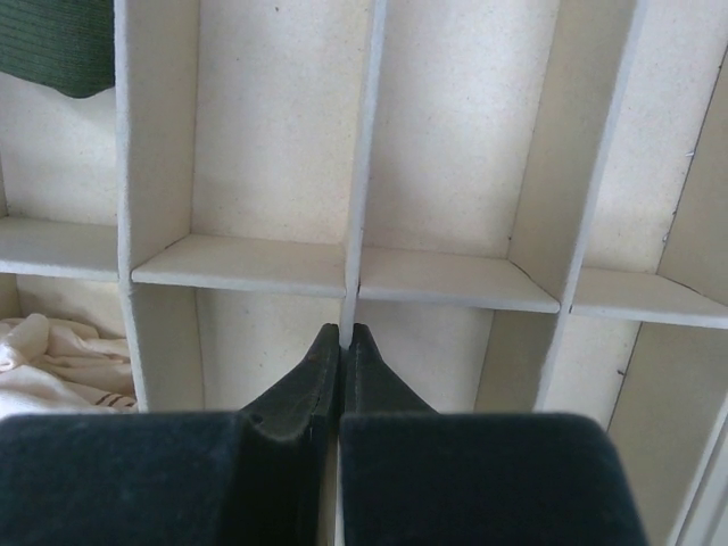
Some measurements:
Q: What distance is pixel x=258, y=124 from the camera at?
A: Around 142 mm.
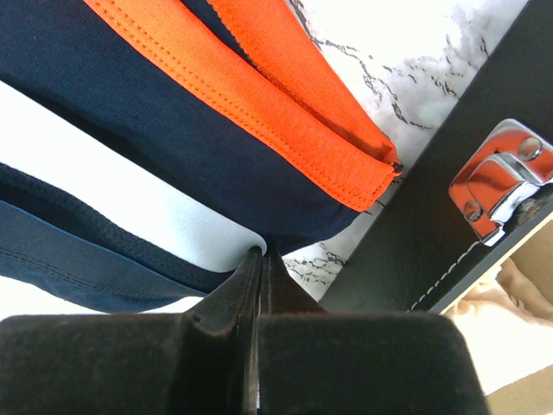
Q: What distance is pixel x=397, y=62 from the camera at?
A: Around 103 mm.
